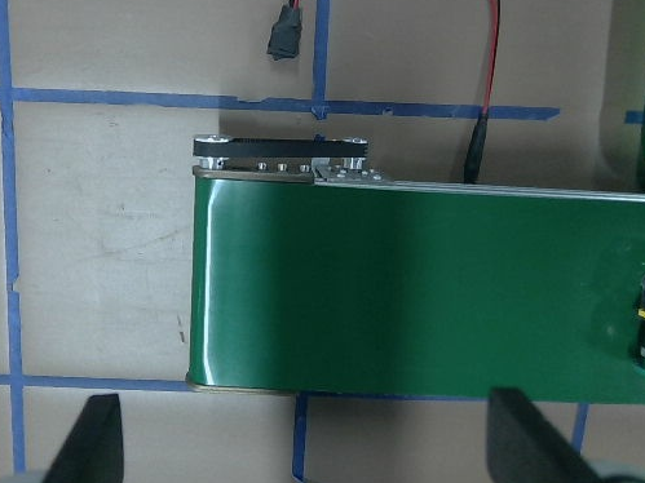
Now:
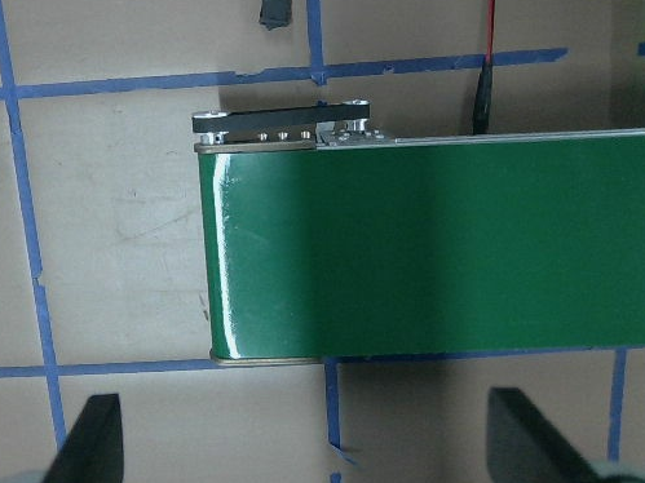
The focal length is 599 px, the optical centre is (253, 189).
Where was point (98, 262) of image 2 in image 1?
[78, 274]
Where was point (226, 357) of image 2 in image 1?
[202, 382]
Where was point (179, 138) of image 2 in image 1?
[173, 158]
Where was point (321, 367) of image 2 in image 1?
[291, 399]
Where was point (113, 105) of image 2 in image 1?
[110, 117]
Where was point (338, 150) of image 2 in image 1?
[335, 187]
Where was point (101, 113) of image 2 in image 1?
[97, 123]
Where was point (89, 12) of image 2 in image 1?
[97, 22]
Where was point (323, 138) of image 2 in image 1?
[321, 173]
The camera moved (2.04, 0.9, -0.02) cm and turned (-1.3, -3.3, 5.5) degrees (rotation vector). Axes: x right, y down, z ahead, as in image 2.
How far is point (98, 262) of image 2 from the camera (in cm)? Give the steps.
Same point in image 1: (78, 274)
Lens distortion: small
Without the rotation = (78, 274) rotated by (1.3, 3.3, -5.5) degrees = (123, 273)
Parallax in x = 123 - 98 = 25 px
Pixels from centre = 123 - 253 = -130 px
Depth = (focal length × move right - pixels from centre × move ahead) / parallax = (599 × 2.04 - (-130) × (-0.02)) / 25 = (1221.96 - 2.6) / 25 = 1219.36 / 25 = 48.8 cm
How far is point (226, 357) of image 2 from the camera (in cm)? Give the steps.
Same point in image 1: (202, 382)
Lens distortion: small
Without the rotation = (202, 382) rotated by (1.3, 3.3, -5.5) degrees = (255, 369)
Parallax in x = 255 - 226 = 29 px
Pixels from centre = 255 - 253 = 2 px
Depth = (focal length × move right - pixels from centre × move ahead) / parallax = (599 × 2.04 - 2 × (-0.02)) / 29 = (1221.96 - (-0.04)) / 29 = 1222 / 29 = 42.1 cm
